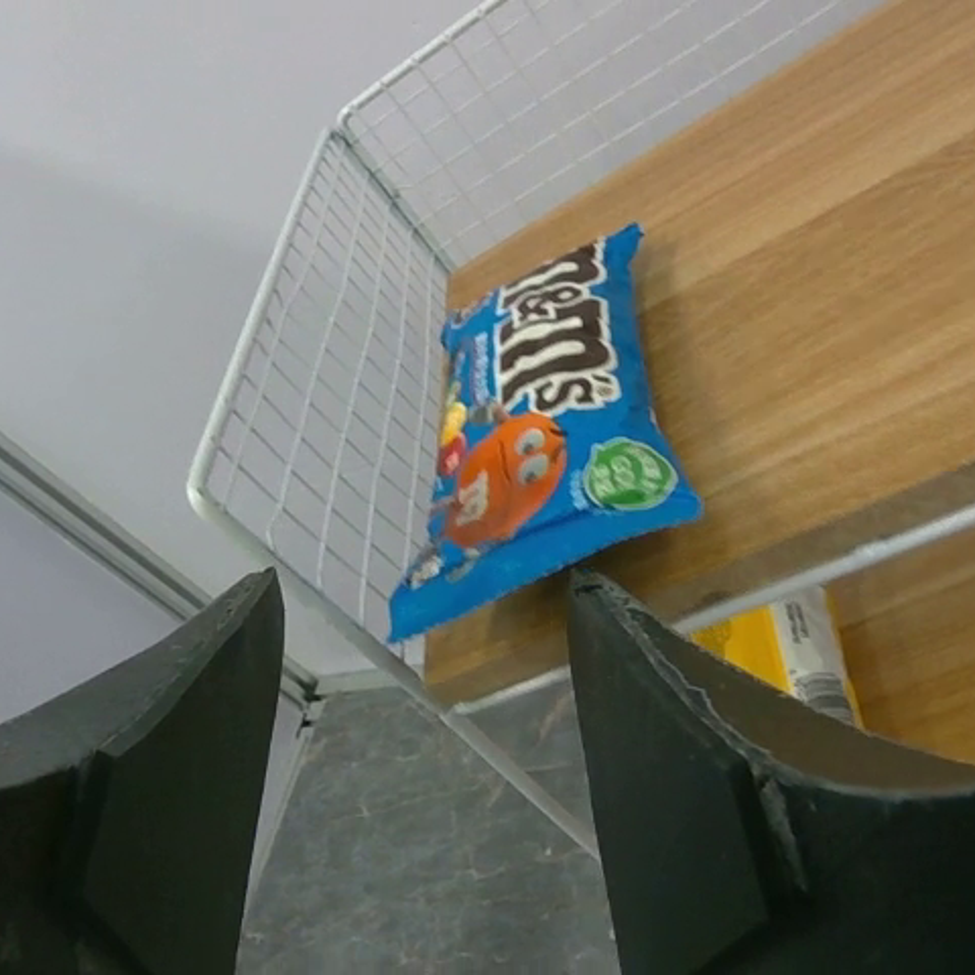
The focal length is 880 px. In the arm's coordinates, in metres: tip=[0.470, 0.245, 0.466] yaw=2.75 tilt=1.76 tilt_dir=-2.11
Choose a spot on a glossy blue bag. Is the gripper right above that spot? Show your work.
Glossy blue bag: at (549, 435)
Where the gripper would land: (538, 704)
Error right in the image ≈ 0.024 m
Error up in the image ≈ 0.035 m
Image right, in the arm's axes = (cos(yaw), sin(yaw)) = (cos(2.75), sin(2.75)) = (-0.924, 0.382)
Image up, in the arm's axes = (-sin(yaw), cos(yaw)) = (-0.382, -0.924)
Move = error right * image right + error up * image up = 0.024 * (-0.924, 0.382) + 0.035 * (-0.382, -0.924) = (-0.036, -0.023) m
New position = tip + move = (0.470, 0.245) + (-0.036, -0.023) = (0.434, 0.222) m
Distance to move = sqrt((-0.036)^2 + (-0.023)^2) = 0.043 m
Lined up (within 0.02 m)? 0.043 >= 0.02, so no
